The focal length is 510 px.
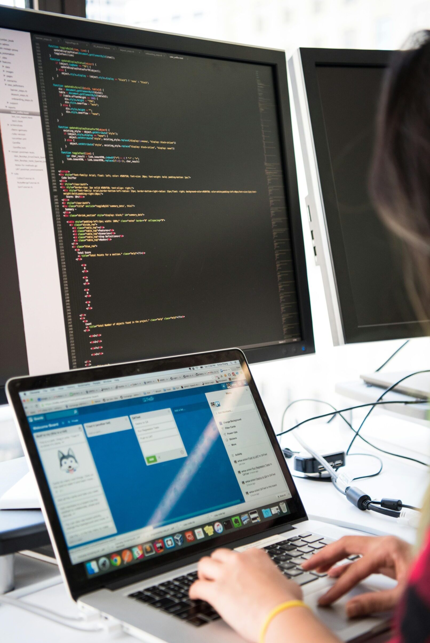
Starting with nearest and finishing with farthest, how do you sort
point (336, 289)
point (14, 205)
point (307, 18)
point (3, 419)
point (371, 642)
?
point (371, 642)
point (14, 205)
point (336, 289)
point (3, 419)
point (307, 18)

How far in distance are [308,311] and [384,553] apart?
432 millimetres

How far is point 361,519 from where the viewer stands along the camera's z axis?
0.67 metres

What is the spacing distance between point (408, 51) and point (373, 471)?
629mm

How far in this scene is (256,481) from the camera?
0.59m

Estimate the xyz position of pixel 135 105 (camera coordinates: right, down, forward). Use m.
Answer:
(-0.11, -0.31, 0.72)

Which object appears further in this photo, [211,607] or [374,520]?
[374,520]

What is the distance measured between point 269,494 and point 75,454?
23 centimetres

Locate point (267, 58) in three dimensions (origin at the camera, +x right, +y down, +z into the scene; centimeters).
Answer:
(9, -44, 84)

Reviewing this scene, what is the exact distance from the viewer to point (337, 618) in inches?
16.9

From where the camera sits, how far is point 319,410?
1515mm

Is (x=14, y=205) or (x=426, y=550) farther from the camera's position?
(x=14, y=205)

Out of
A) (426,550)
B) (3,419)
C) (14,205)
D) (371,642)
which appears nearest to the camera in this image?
(426,550)

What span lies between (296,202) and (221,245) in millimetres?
170

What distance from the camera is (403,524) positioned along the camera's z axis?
0.64m

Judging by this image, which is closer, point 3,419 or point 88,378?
point 88,378

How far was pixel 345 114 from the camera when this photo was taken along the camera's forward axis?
0.88 metres

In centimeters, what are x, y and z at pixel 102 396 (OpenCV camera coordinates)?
(-12, 8, 55)

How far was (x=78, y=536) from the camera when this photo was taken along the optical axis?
477 mm

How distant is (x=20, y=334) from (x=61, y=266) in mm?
102

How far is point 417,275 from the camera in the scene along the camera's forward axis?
2.73 feet

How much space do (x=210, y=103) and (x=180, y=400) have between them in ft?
1.54

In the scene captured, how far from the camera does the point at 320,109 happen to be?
0.86m
